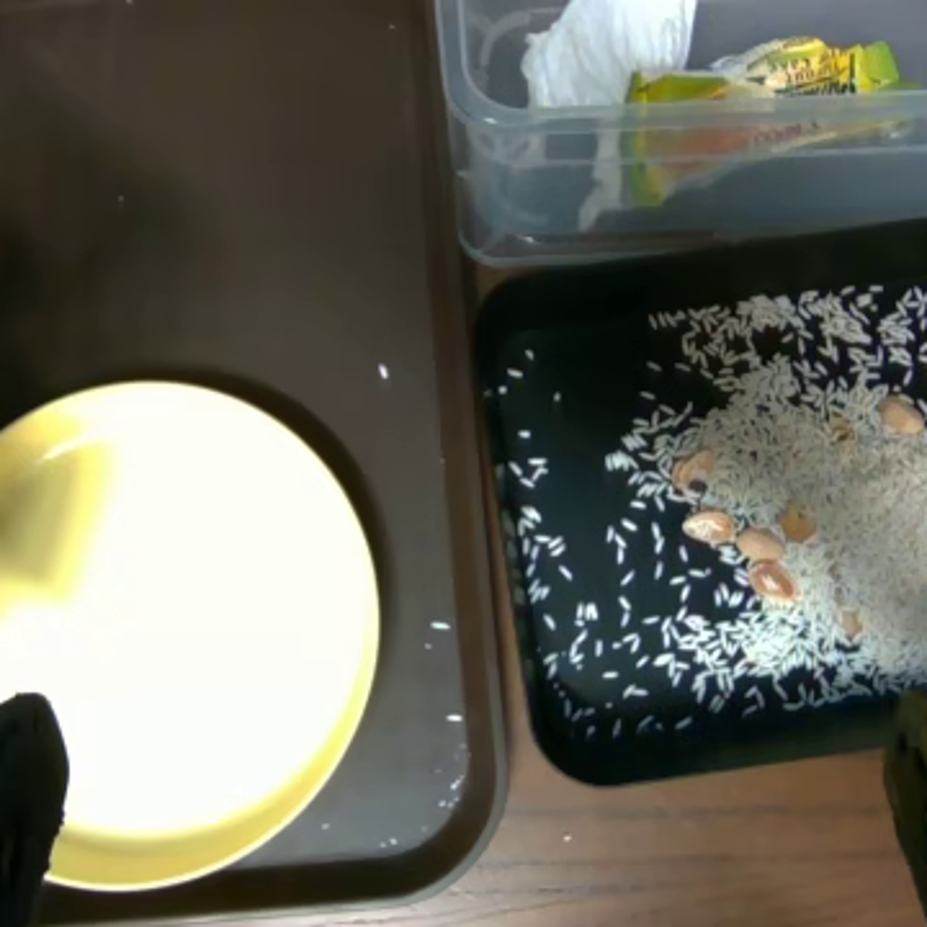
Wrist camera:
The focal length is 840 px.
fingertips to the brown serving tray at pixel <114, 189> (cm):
34.7
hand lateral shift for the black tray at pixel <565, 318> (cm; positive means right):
+4.2
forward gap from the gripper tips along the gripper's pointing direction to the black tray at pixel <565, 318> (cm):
26.9
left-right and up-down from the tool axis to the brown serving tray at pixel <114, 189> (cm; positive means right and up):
[-15.4, +2.7]
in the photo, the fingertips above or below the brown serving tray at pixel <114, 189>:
below
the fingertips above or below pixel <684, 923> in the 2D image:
above
